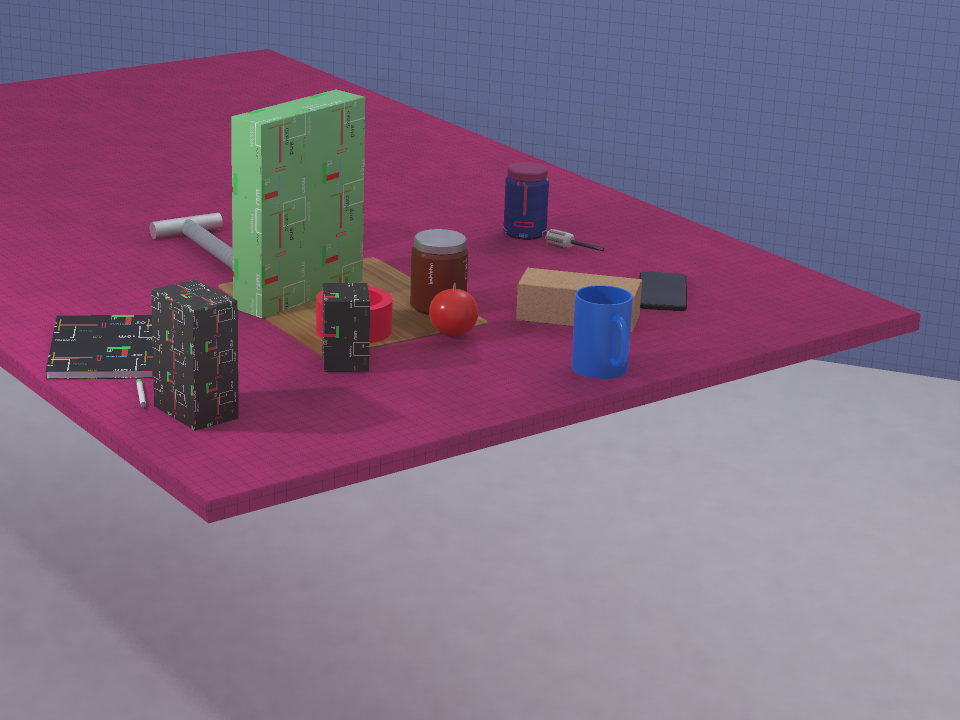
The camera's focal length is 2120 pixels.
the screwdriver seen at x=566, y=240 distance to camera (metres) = 3.26
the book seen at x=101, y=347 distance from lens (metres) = 2.80
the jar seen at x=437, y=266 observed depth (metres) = 2.94
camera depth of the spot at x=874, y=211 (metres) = 5.09
